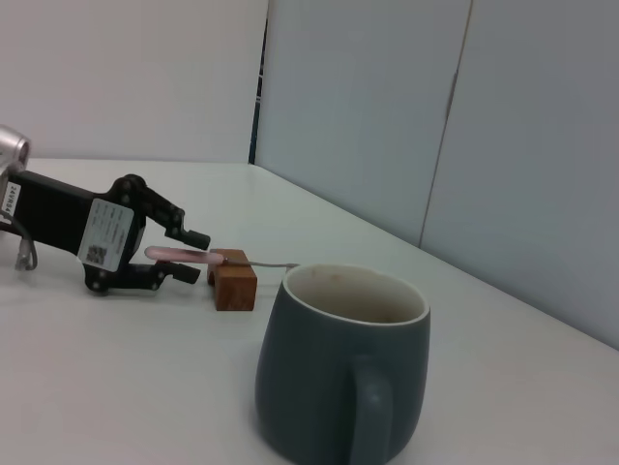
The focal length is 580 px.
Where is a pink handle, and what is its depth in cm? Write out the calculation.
Pixel: (166, 254)
Edges: (144, 252), (223, 259)
Apparent size = √((223 - 144)² + (259 - 252)²) = 79 px
Real size ≈ 6.1 cm
Depth = focal length · real size / apparent size = 580 · 6.1 / 79 = 44.8 cm
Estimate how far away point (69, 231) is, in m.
0.424
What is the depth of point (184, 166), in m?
0.897
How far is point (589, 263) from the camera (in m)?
0.527
